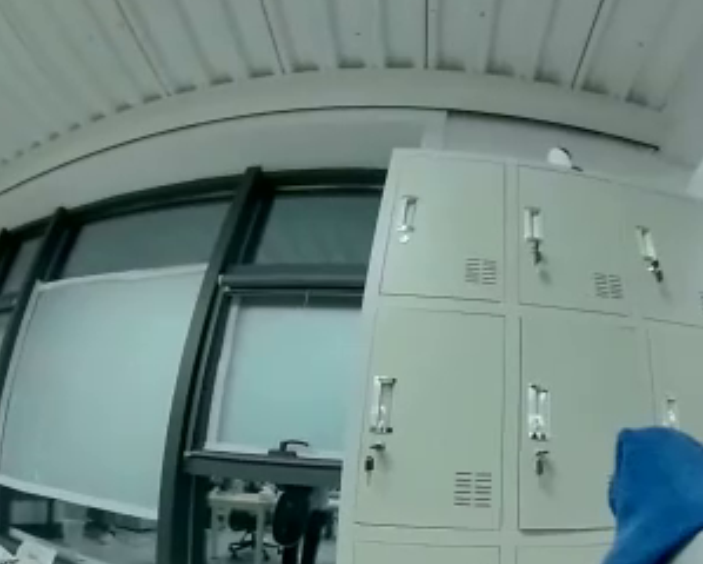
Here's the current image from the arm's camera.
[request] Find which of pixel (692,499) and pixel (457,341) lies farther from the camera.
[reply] pixel (457,341)
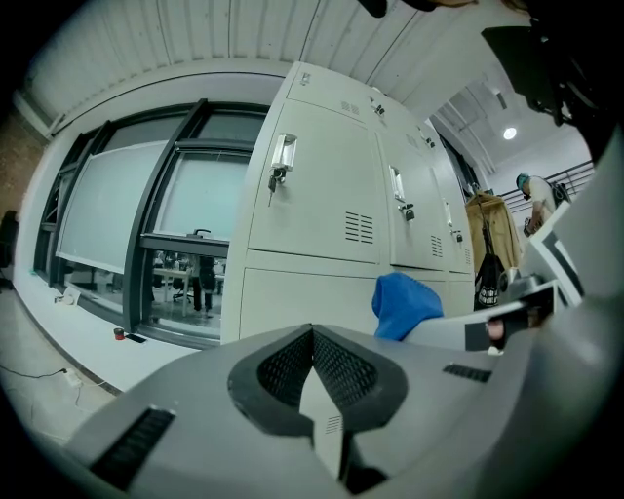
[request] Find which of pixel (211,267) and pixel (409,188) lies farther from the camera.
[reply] pixel (211,267)
